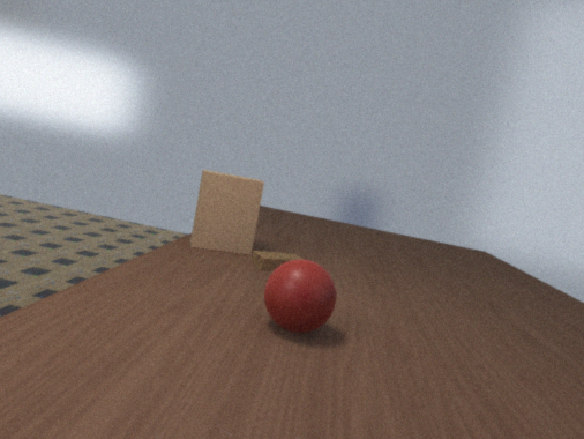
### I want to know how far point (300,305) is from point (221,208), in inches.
13.4 inches

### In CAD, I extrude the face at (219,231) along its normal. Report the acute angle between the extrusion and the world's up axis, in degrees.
90 degrees

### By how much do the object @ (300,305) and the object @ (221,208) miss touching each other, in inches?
10.5 inches

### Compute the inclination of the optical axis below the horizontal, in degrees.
7 degrees

